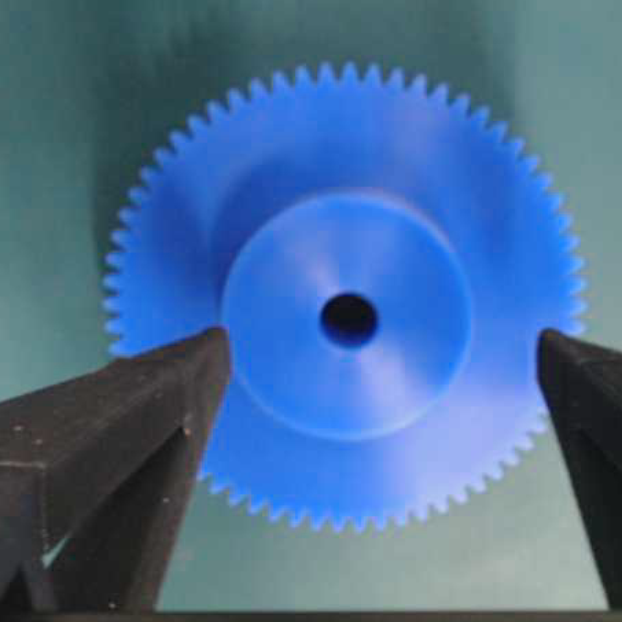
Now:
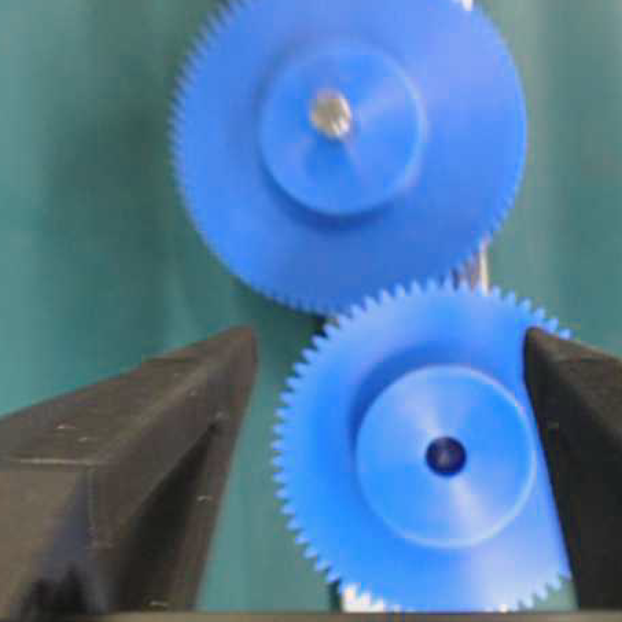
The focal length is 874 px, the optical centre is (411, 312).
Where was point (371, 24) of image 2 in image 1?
out of view
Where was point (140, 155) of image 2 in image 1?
out of view
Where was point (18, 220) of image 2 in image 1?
out of view
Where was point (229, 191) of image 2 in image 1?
out of view
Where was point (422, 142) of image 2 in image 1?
out of view
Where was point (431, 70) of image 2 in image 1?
out of view
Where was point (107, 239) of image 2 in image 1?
out of view
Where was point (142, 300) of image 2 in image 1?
out of view
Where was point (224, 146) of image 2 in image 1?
out of view
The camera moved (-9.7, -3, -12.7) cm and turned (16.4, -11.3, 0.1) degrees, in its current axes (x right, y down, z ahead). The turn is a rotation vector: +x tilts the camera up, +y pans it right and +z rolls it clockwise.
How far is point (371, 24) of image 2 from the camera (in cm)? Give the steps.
Same point in image 1: out of view, so can't triangulate
Depth by eye ~ 30.6 cm
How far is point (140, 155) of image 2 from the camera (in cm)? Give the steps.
Same point in image 1: out of view, so can't triangulate
Depth by eye ~ 37.6 cm
